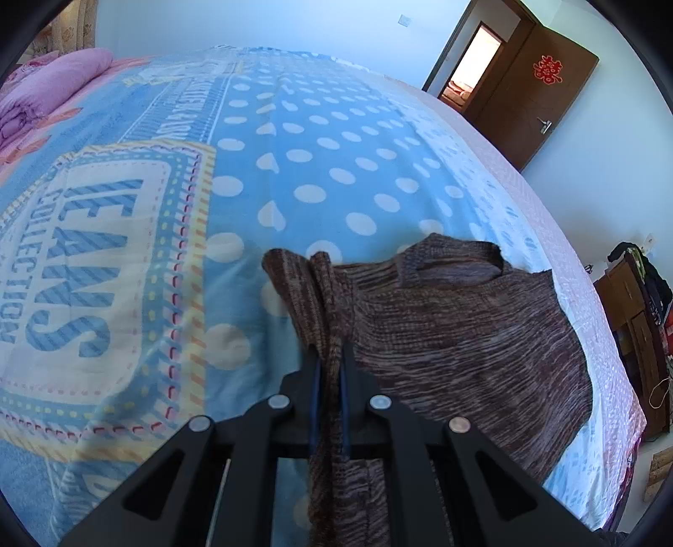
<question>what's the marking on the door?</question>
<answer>a red cut-out style decoration</answer>
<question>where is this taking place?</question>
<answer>It's in a bedroom, on a bed with a blue patterned cover.</answer>
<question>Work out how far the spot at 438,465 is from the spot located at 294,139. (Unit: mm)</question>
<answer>344</answer>
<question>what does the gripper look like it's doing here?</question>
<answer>gripping or folding a garment</answer>
